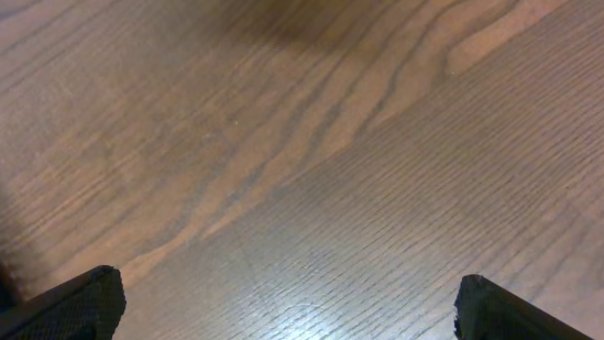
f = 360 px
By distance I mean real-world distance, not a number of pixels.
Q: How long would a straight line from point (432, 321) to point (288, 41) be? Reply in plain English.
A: Taking depth into account, point (432, 321) and point (288, 41) are 9.2 inches apart.
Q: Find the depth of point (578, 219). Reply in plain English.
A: Point (578, 219) is at a depth of 10.1 inches.
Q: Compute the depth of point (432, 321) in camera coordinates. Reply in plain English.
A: Seen from the camera, point (432, 321) lies at a depth of 10.4 inches.
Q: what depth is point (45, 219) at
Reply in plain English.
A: The picture puts point (45, 219) at a depth of 11.1 inches.
